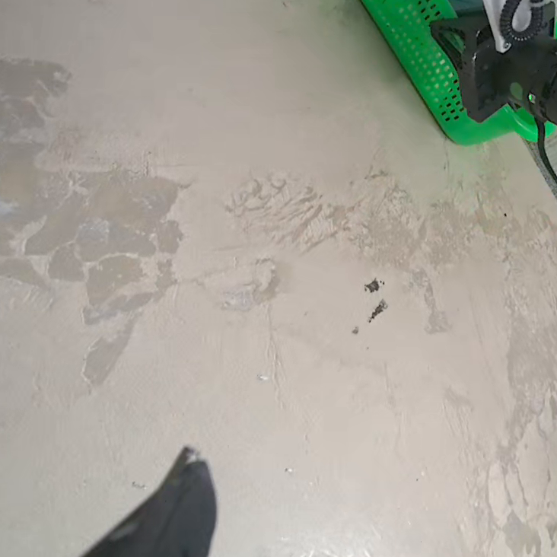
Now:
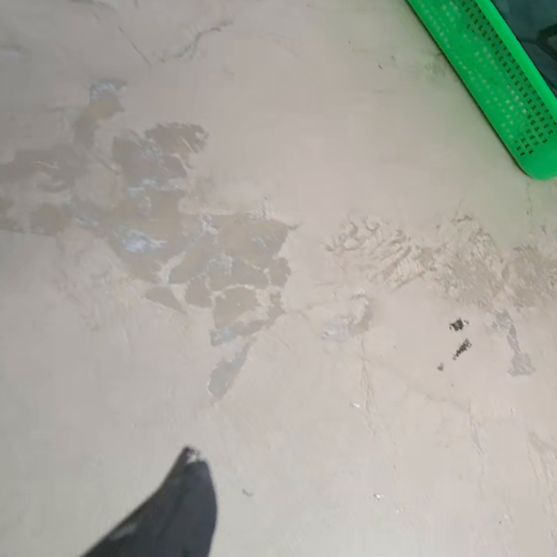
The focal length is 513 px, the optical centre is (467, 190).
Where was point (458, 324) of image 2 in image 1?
[373, 285]
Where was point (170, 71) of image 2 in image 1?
out of view
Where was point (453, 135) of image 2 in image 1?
[366, 84]
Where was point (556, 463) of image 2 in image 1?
[472, 417]
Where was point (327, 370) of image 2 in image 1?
[229, 343]
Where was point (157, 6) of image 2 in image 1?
out of view
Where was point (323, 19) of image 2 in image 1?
out of view
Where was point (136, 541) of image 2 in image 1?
on the gripper
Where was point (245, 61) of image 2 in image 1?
out of view
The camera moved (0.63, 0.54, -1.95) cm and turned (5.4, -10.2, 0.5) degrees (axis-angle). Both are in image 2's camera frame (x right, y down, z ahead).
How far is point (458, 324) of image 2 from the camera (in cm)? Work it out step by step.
In image 1: (373, 285)
Lens distortion: small, but non-square pixels can throw off triangulation
Depth by eye ≈ 42.7 cm
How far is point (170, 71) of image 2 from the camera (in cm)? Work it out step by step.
In image 1: out of view, so can't triangulate
Depth by eye ≈ 36.7 cm
